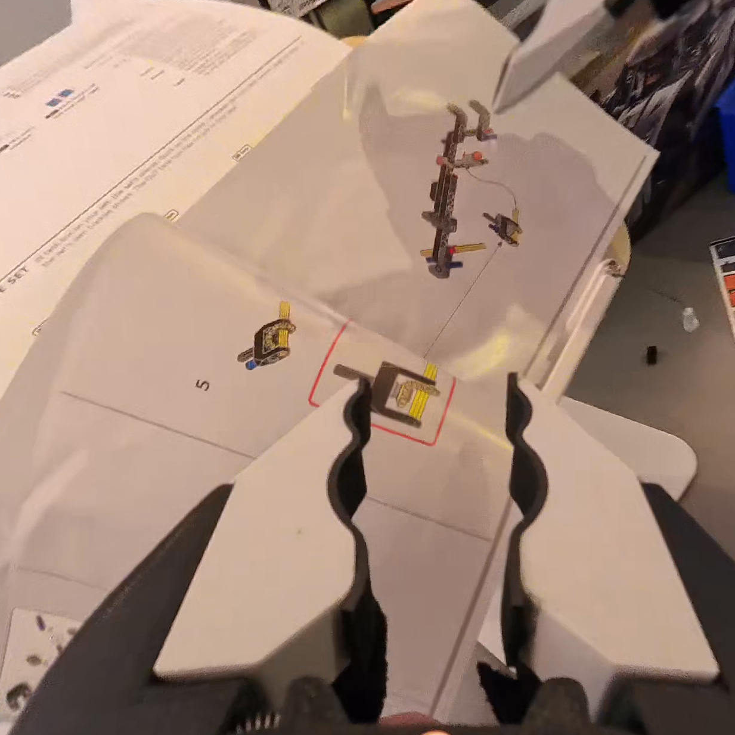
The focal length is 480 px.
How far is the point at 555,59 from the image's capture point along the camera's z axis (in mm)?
227

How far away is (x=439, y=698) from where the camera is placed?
0.585 ft

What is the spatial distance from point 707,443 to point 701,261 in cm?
22.8

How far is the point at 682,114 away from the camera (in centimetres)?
48.8

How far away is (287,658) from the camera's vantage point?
61 mm

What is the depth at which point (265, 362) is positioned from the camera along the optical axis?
0.203 meters

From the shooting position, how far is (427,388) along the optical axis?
19.8 centimetres

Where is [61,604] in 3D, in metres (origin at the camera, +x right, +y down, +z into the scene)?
(-0.127, 0.103, 0.214)

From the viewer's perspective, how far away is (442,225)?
0.284m

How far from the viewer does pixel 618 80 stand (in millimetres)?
443

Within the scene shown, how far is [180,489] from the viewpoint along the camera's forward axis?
19.9 cm

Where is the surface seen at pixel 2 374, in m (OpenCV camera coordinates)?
(-0.150, 0.007, 0.229)

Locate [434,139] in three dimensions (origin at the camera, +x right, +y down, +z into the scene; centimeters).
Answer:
(4.5, -13.3, 30.8)
